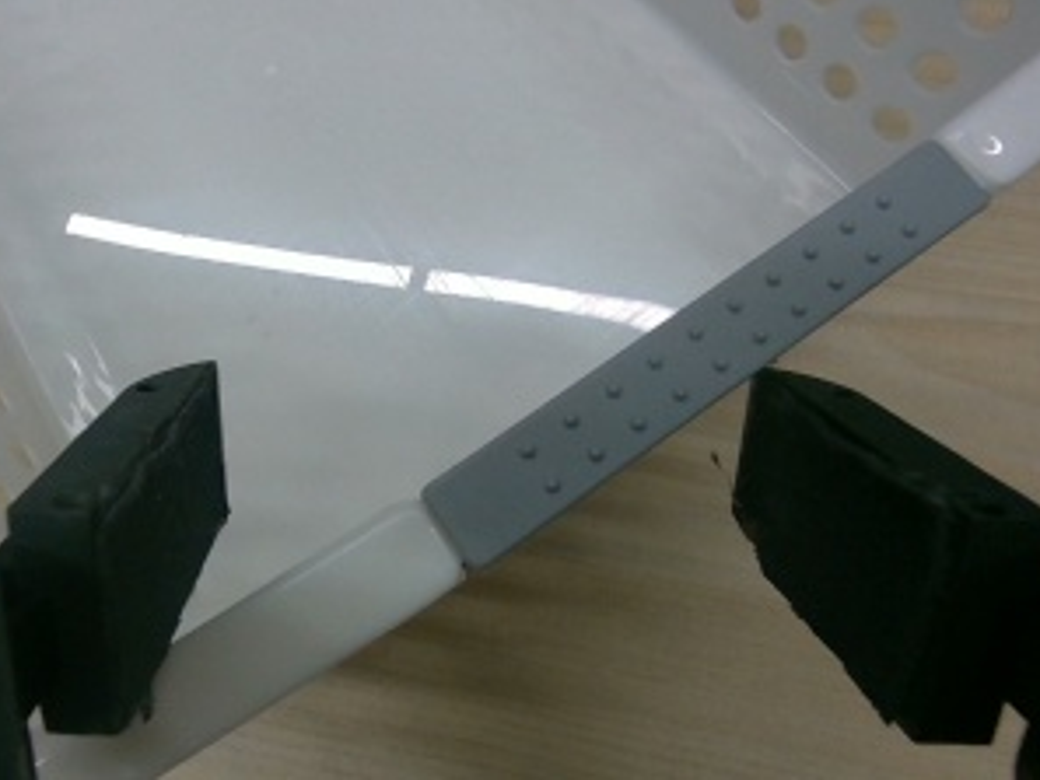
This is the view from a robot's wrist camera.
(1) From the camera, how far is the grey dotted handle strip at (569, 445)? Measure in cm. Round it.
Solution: 9 cm
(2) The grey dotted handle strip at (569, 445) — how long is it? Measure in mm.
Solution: 86 mm
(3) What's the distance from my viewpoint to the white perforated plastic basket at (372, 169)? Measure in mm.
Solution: 200 mm
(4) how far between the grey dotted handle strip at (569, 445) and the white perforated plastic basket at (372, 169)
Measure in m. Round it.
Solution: 0.12 m
